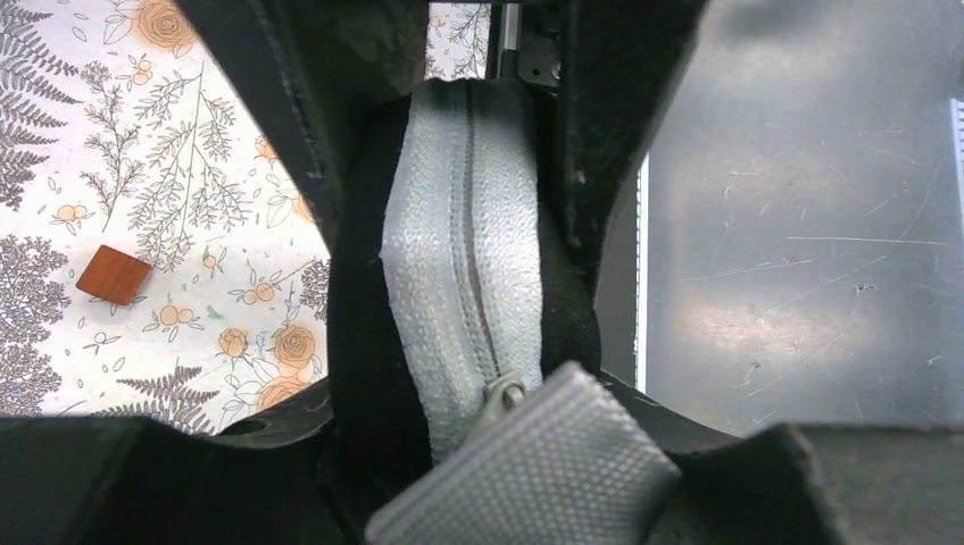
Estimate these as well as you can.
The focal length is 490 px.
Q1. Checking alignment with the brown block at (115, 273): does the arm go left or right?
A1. left

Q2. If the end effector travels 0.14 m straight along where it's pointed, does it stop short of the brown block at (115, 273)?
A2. No

